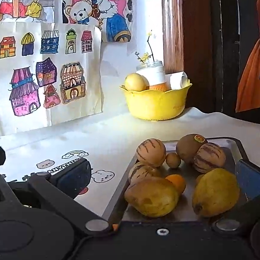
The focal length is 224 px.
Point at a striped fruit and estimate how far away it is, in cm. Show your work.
Pixel: (150, 151)
Edge pixels: (138, 145), (165, 157)
Size in the image = sqrt((165 - 138)^2 + (157 - 145)^2) = 30 px
Real size: about 5.0 cm
Distance = focal length * real size / size in the image = 224 * 5.0 / 30 = 37.3 cm
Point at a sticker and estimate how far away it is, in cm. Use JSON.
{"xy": [199, 138], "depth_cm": 38.1}
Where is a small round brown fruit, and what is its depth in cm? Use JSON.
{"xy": [172, 159], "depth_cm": 37.7}
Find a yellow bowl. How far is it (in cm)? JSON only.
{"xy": [157, 104], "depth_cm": 59.2}
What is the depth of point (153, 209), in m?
0.240
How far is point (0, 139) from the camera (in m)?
0.415
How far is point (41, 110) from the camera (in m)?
0.490
